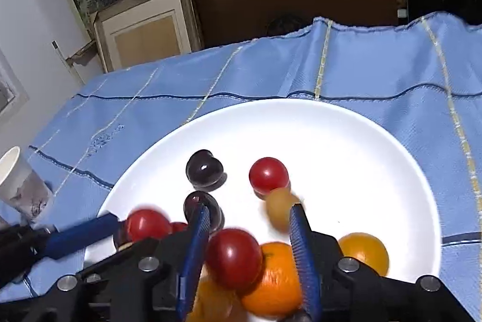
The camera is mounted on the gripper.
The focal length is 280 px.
- gripper opening for the dark fruit at <204, 171>: 3 centimeters
- dist the white plate at <355, 177> to the dark fruit at <204, 171>: 12 centimeters
- depth to the white plate: 20 centimeters
